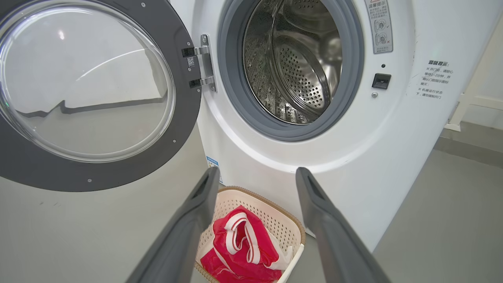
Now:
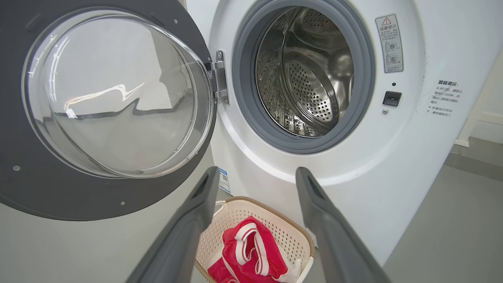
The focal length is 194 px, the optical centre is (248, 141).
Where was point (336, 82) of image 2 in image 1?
[328, 67]
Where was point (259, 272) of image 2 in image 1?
[251, 260]
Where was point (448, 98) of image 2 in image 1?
[438, 79]
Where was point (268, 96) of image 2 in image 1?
[258, 82]
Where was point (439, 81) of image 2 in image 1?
[429, 62]
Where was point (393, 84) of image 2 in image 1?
[383, 65]
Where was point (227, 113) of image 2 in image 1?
[215, 101]
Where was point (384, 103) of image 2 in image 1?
[373, 86]
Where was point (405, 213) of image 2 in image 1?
[394, 198]
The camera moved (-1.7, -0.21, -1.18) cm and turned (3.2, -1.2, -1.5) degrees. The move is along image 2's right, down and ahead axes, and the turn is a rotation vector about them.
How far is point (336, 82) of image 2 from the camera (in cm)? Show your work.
In image 1: (328, 67)
Lens distortion: small
Corrected for the turn = (328, 67) rotated by (-3.2, 1.2, 1.5) degrees = (333, 81)
Disparity in x = 333 - 336 = -3 px, too small to triangulate
Depth ≈ 65.5 cm
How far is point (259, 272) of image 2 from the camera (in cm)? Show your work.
In image 1: (251, 260)
Lens distortion: small
Corrected for the turn = (251, 260) rotated by (-3.2, 1.2, 1.5) degrees = (252, 276)
Disparity in x = 252 - 259 = -7 px, too small to triangulate
Depth ≈ 38.4 cm
